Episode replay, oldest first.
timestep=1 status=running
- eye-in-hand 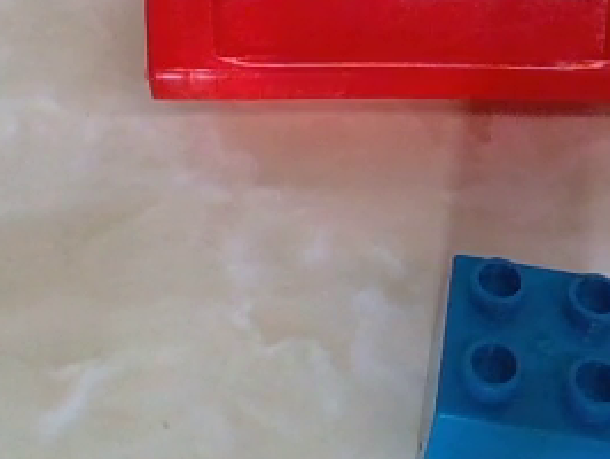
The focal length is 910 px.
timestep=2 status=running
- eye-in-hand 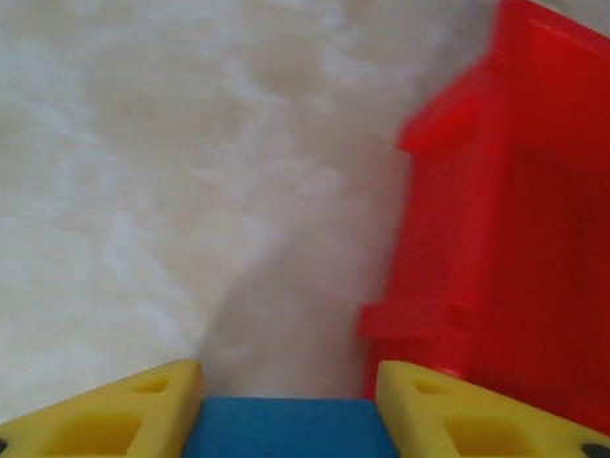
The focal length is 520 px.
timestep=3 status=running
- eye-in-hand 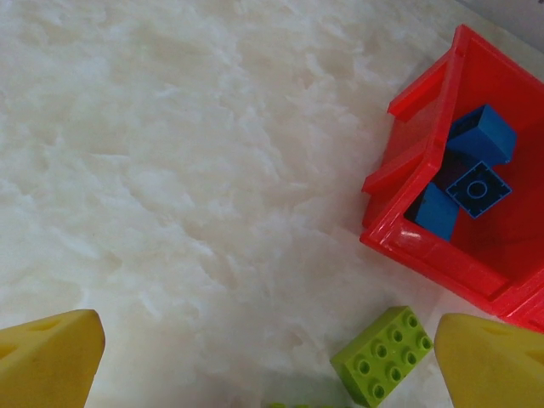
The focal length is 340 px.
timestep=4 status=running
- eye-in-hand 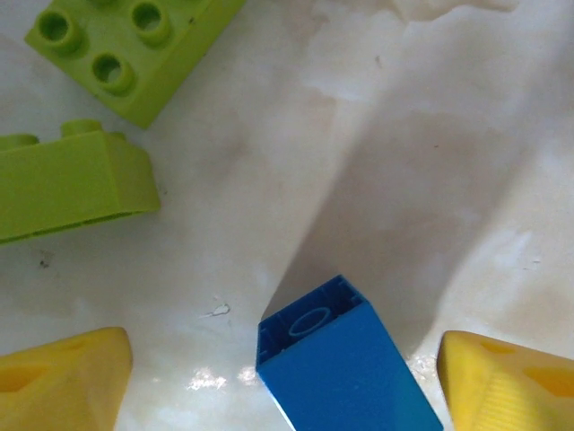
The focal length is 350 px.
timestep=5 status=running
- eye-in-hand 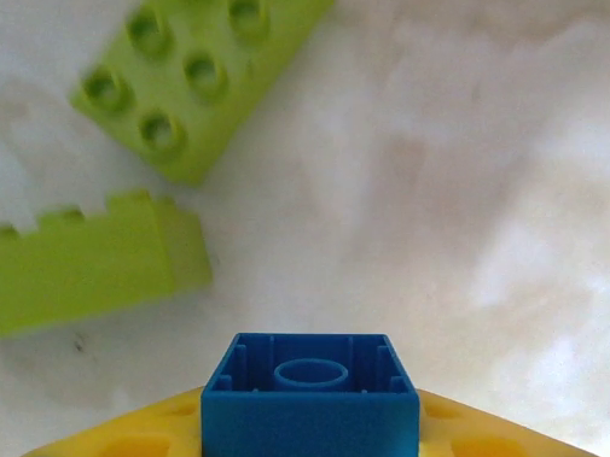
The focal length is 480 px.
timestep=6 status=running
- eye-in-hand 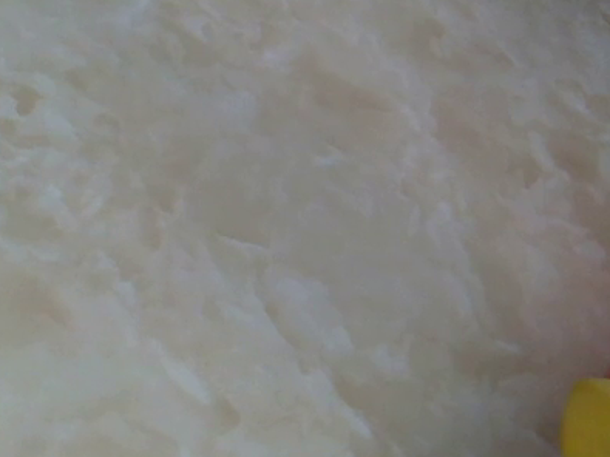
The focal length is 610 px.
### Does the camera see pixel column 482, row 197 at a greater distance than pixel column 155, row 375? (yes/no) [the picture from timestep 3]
yes

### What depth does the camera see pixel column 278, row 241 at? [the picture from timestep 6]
The camera is 260 millimetres from pixel column 278, row 241.

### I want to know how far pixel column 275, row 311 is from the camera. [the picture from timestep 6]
Somewhere near 248 millimetres.

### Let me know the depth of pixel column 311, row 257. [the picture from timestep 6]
It's about 264 millimetres away.

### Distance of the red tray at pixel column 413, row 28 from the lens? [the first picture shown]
Roughly 196 millimetres.

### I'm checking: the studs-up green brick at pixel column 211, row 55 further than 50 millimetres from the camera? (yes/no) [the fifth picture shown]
yes

